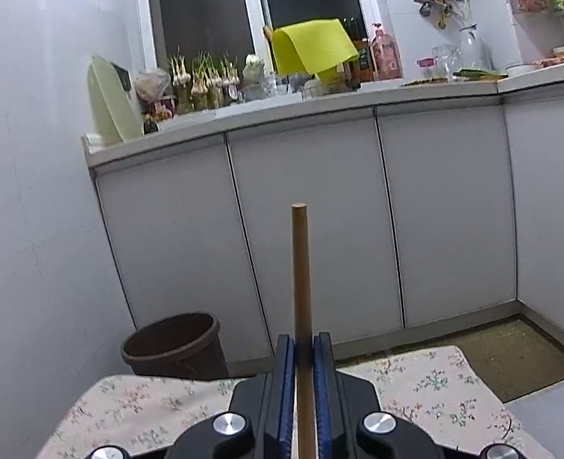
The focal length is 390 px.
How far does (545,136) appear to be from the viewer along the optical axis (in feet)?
2.66

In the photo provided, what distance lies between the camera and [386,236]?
1056mm

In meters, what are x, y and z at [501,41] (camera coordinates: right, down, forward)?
(0.844, -0.754, 1.239)

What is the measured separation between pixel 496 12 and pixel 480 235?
0.93 meters

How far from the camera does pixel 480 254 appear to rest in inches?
42.10

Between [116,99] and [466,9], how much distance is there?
1452 millimetres

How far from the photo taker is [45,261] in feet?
2.40

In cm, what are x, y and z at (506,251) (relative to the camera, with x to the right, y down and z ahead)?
(68.7, 6.2, 106.9)

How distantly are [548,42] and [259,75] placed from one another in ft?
3.87

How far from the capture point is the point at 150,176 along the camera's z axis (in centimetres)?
102.2

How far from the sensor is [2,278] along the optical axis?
579 mm

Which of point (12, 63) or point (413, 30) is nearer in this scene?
point (12, 63)

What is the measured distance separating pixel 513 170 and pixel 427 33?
31.04 inches

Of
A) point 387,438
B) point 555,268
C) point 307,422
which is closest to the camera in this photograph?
point 387,438

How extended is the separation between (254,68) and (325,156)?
0.74 m

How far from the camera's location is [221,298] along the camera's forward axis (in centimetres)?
108.7

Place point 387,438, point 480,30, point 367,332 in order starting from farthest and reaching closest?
point 480,30 > point 367,332 > point 387,438

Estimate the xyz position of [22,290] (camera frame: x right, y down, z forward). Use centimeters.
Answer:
(-50.1, 10.8, 63.1)

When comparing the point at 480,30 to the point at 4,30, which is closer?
the point at 4,30

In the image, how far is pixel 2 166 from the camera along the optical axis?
0.62 meters

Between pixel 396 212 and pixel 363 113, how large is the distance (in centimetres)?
28.4

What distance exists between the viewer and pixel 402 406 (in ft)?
1.49

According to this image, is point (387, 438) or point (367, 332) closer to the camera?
point (387, 438)
